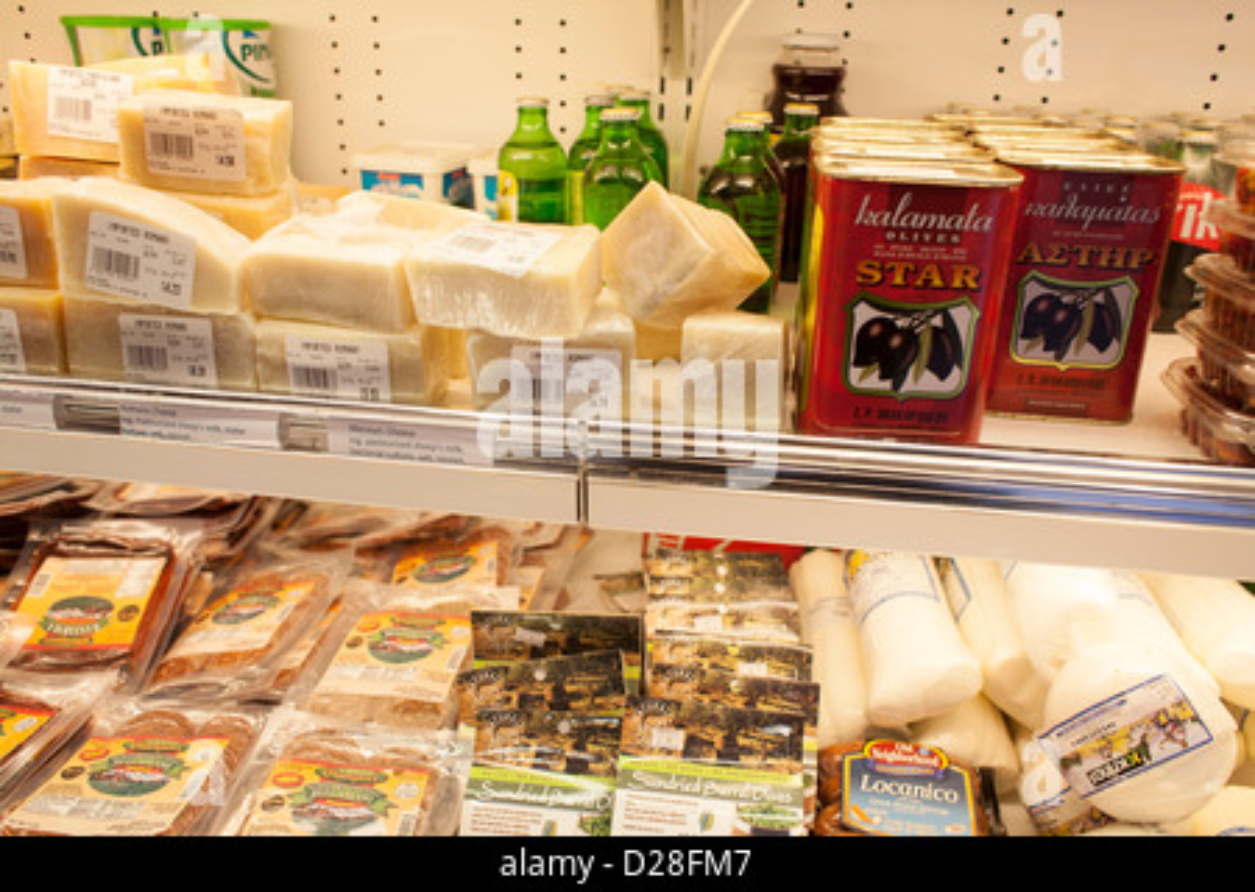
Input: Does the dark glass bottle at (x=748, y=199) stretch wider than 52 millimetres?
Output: Yes
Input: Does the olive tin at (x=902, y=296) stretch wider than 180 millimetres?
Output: No
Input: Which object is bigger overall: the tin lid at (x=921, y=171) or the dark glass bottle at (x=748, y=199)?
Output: The dark glass bottle
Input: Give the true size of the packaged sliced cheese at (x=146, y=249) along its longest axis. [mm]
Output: 155 millimetres
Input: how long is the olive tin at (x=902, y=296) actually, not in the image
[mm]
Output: 200 millimetres
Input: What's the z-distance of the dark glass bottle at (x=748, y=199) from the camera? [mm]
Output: 1213 millimetres
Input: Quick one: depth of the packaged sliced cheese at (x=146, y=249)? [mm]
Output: 1089 millimetres
